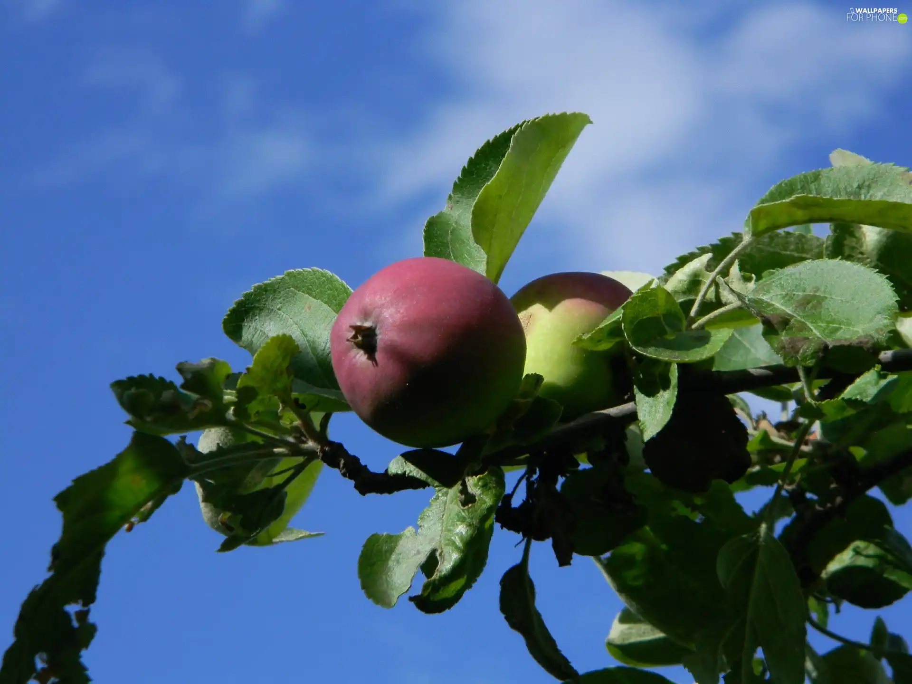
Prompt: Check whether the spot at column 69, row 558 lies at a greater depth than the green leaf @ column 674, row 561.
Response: no

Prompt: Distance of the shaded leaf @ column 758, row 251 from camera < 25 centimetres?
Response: no

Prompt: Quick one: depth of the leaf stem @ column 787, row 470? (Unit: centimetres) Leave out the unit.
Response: 50.7

